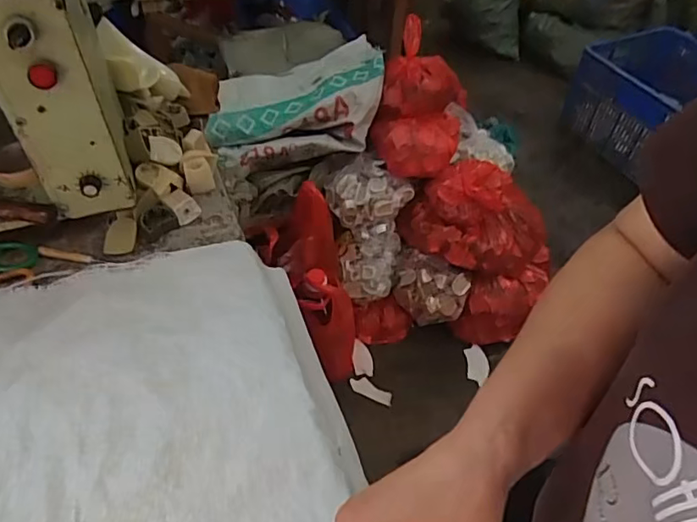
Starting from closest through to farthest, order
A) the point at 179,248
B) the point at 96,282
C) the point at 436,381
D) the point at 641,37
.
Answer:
the point at 96,282 < the point at 179,248 < the point at 436,381 < the point at 641,37

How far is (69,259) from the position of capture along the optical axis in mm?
702

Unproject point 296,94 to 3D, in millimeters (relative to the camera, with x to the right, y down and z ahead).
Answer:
(-127, -406, 1326)

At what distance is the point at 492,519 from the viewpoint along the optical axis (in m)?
0.251

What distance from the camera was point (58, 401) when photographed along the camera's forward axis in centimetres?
55.7

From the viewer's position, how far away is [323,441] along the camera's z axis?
560 mm

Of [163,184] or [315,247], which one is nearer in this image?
[163,184]

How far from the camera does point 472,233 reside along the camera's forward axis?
4.474ft

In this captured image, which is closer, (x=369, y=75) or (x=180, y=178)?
(x=180, y=178)

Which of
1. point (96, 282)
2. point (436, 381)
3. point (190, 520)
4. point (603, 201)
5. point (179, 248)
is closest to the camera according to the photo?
point (190, 520)

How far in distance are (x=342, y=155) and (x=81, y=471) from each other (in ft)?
3.408

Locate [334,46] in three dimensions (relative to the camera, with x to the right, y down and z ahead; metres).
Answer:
(-0.039, -0.546, 1.398)

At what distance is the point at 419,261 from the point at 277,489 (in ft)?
3.242

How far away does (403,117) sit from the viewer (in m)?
1.349

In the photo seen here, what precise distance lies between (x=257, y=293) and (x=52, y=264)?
276 millimetres

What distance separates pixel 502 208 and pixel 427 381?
47.6cm

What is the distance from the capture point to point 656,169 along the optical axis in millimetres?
292

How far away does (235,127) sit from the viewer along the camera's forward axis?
127.1 centimetres

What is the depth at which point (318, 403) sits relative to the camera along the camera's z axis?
23.65 inches

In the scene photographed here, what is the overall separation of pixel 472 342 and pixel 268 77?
868 millimetres

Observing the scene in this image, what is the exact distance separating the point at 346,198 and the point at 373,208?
0.234ft

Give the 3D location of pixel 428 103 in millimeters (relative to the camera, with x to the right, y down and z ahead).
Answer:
(192, -385, 1355)

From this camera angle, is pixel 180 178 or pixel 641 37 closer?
pixel 180 178
